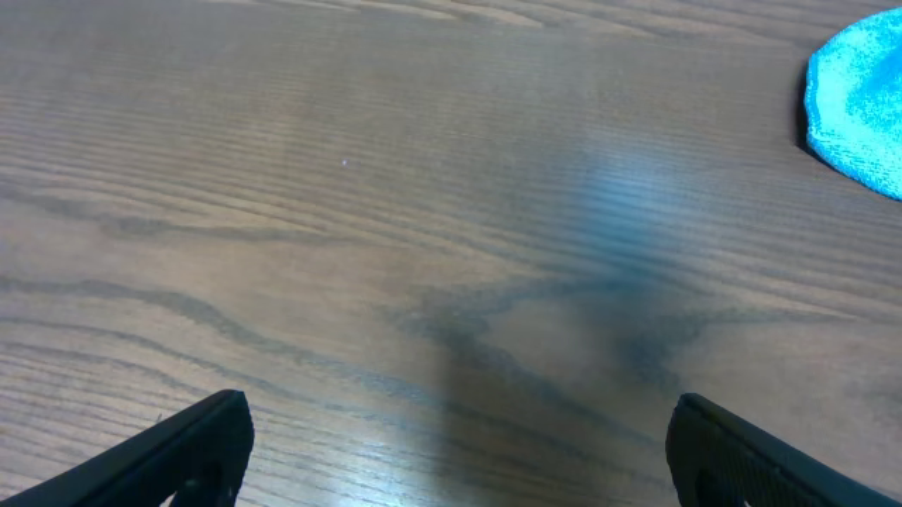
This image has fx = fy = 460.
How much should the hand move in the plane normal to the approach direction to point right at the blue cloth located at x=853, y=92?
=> Right: 222 mm / up: 43 mm.
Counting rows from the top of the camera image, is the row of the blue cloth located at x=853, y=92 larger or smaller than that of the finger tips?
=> Smaller.
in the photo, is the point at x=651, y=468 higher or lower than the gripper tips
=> Lower.
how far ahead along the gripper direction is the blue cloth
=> 195 mm.
